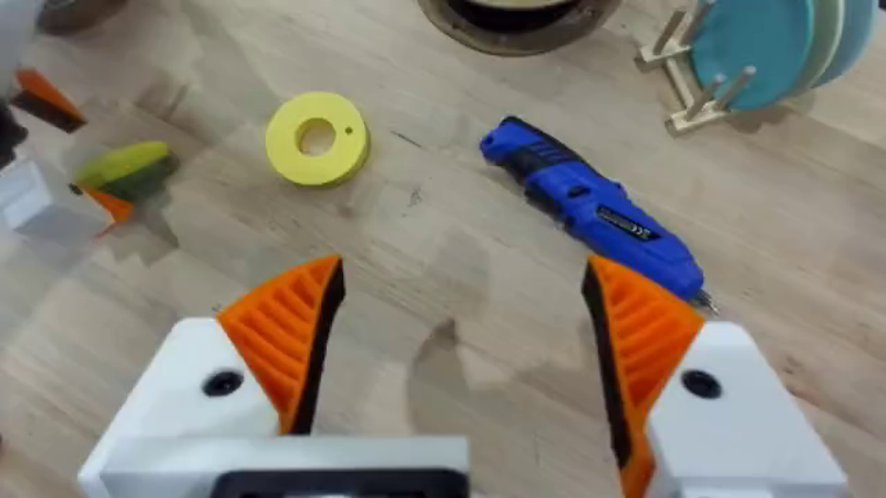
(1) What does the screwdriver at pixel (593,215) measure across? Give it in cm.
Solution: Approx. 5.4 cm.
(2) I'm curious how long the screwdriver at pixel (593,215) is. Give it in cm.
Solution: Approx. 20.4 cm.
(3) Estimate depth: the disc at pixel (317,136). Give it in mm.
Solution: Approx. 457 mm.
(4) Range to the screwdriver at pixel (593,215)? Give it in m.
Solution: Approx. 0.389 m.
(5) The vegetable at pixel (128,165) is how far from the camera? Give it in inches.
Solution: Approx. 17.0 in.
